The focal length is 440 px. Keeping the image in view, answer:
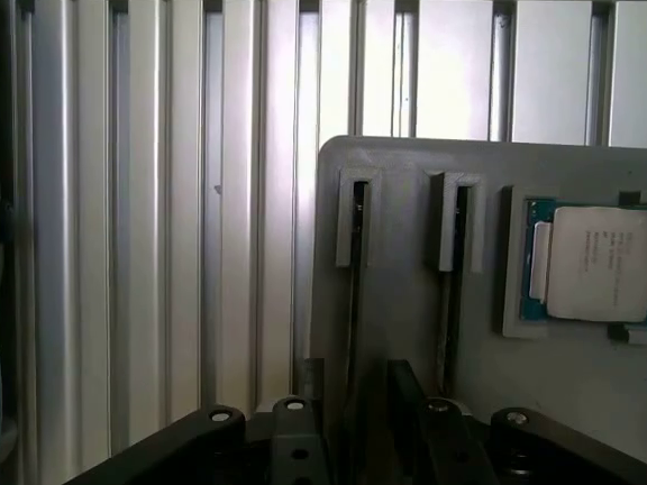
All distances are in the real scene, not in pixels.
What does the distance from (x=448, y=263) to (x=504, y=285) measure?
32 millimetres

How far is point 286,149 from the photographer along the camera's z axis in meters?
0.18

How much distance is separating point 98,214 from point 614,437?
0.23 m

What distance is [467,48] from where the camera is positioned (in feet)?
0.58

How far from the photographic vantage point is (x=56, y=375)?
18.9 centimetres

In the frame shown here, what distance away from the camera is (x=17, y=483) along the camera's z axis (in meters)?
0.19

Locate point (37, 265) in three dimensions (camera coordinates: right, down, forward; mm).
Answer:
(-122, 10, 187)

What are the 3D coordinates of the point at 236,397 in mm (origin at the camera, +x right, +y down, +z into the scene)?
(-37, 66, 187)

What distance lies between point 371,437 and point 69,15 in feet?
0.70

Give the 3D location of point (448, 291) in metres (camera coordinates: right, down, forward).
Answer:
(0.050, 0.019, 0.175)

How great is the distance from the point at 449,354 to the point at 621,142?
11.1cm

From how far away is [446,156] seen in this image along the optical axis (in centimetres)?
17.4

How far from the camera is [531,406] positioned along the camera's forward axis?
179mm

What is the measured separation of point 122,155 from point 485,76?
0.15 metres

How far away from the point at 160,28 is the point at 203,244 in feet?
0.30

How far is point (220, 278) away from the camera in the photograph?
186 millimetres

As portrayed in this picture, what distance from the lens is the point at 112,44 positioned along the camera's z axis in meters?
0.18

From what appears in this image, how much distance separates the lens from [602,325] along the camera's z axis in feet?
0.58
